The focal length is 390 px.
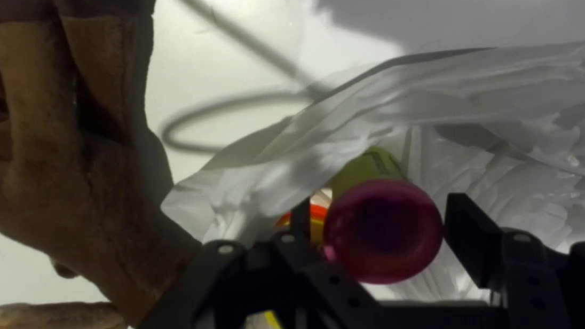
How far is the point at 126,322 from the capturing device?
0.660 feet

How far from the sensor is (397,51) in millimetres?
185

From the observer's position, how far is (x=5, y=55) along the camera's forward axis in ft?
0.53

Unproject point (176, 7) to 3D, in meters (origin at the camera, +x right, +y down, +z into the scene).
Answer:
(-0.053, -0.073, 0.183)

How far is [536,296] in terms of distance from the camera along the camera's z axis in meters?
0.09

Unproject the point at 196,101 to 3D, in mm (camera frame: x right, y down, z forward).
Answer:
(-49, -32, 202)

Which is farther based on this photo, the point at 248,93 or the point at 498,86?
the point at 248,93

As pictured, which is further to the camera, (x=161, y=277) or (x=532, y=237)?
(x=161, y=277)

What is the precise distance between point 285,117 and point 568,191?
152 millimetres

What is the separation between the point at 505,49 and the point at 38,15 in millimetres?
204

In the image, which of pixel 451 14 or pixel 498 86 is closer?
pixel 498 86

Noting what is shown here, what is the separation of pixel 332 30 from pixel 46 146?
0.13 metres

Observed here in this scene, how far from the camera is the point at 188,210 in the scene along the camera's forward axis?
0.633ft

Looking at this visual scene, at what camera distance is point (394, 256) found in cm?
17.0

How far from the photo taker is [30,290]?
264 mm

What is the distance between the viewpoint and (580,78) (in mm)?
132

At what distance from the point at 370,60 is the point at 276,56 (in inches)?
1.80

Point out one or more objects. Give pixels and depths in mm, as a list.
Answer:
- pink jar (382, 220): 165 mm
